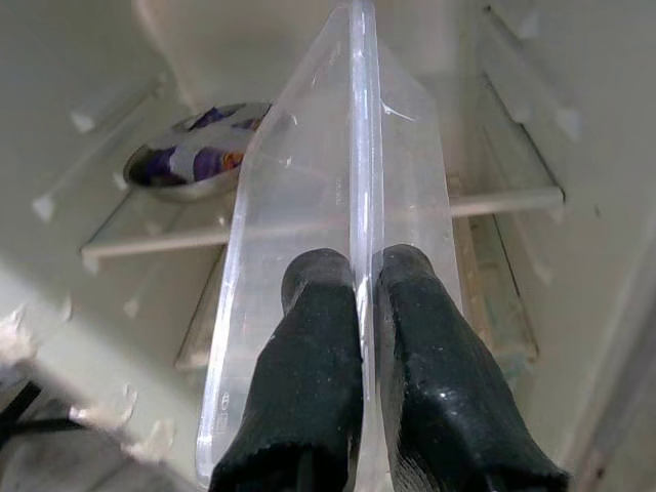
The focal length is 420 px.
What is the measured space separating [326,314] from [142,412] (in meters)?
0.413

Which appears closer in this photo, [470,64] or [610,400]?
[610,400]

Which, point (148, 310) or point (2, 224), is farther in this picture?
point (148, 310)

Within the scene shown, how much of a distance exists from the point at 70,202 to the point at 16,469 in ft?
3.093

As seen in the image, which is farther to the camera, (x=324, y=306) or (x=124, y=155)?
(x=124, y=155)

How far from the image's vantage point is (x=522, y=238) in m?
0.365

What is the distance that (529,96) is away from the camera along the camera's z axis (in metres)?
0.307

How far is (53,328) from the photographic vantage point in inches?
12.67

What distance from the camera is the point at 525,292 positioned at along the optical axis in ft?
1.217

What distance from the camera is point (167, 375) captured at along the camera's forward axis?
43.8 cm

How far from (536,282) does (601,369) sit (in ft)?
0.298

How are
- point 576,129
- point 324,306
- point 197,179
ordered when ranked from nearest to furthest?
point 324,306, point 576,129, point 197,179

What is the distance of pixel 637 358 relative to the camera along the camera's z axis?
0.796ft

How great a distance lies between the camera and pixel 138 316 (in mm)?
408

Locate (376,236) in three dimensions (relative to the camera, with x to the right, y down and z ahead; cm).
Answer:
(1.1, -0.1, 9.7)

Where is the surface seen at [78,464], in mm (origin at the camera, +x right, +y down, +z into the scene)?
(-550, 487, 910)

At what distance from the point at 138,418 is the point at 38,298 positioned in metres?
0.159

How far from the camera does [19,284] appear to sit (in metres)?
0.299

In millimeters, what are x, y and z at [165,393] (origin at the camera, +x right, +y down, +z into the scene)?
(-171, 158, 434)

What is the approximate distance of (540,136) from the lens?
0.297 m

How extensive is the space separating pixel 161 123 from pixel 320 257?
436 millimetres

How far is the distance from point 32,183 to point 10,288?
0.081m

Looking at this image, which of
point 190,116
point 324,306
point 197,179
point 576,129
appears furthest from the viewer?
point 190,116
